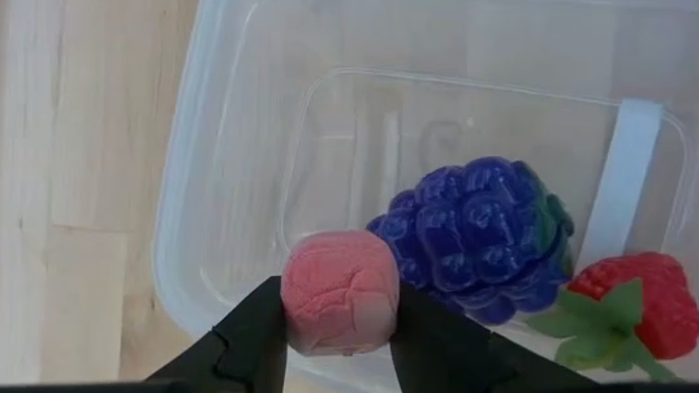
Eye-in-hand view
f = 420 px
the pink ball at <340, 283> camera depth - 0.089 m
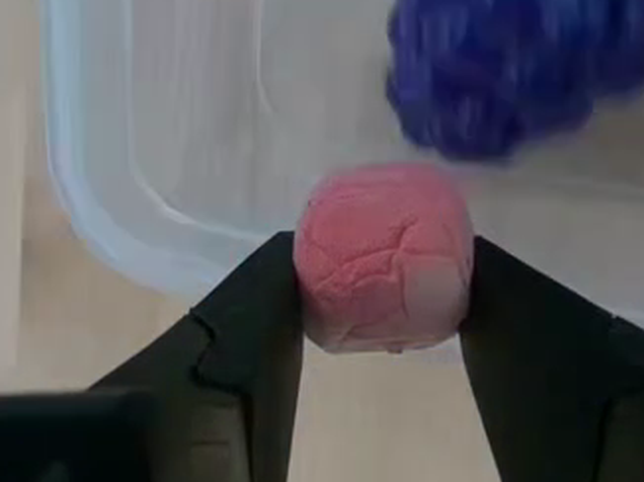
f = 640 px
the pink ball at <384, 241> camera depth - 0.088 m
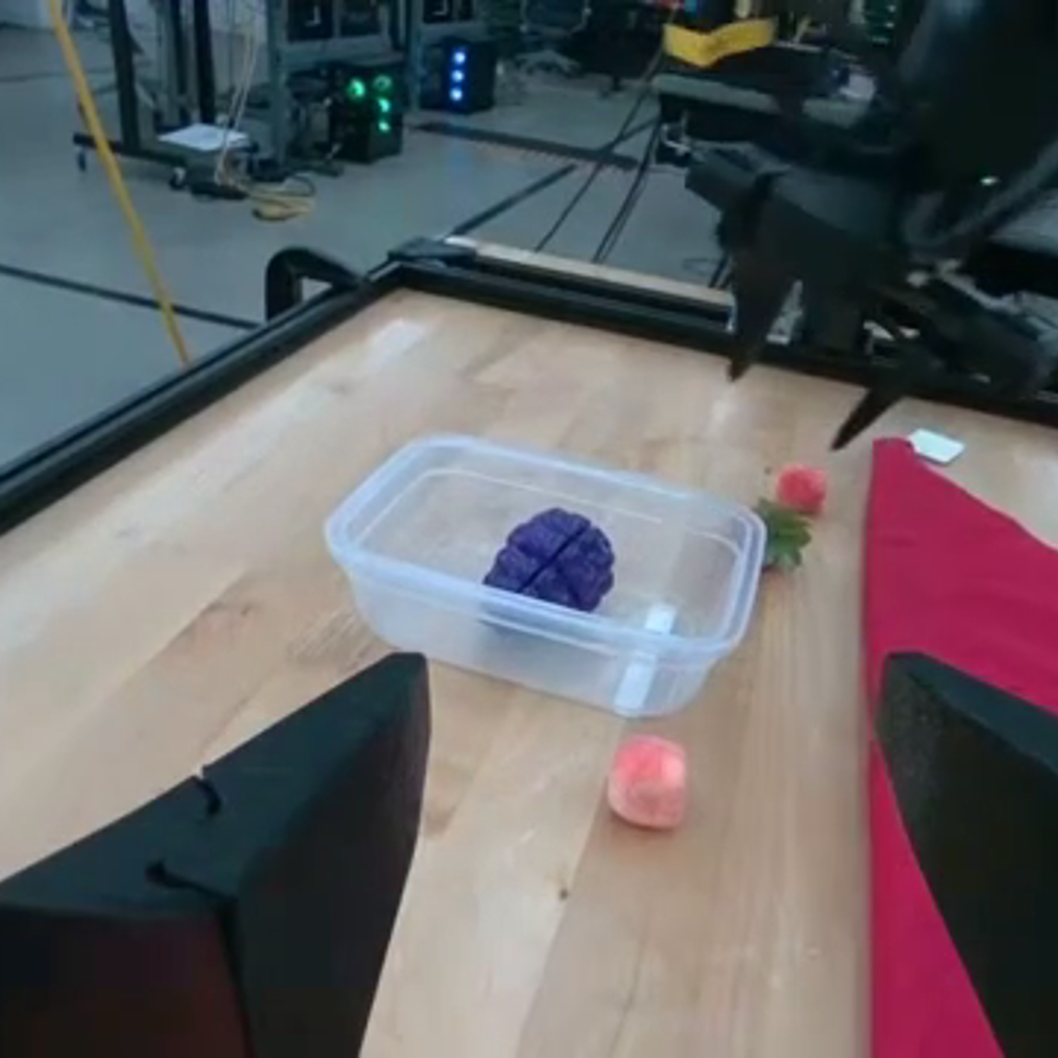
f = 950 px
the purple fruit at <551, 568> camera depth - 0.398 m
